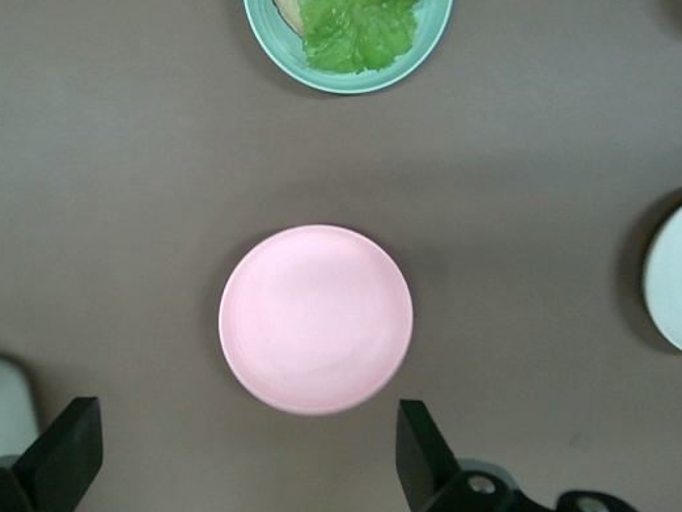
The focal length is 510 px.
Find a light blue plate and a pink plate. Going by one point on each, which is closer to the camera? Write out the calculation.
Light blue plate: pixel (280, 42), depth ≈ 48.5 cm
Pink plate: pixel (316, 318), depth ≈ 54.3 cm
Depths: 48.5 < 54.3
Closer: light blue plate
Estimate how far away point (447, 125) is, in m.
0.520
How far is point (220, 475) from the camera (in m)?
0.572
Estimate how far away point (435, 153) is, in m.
0.524
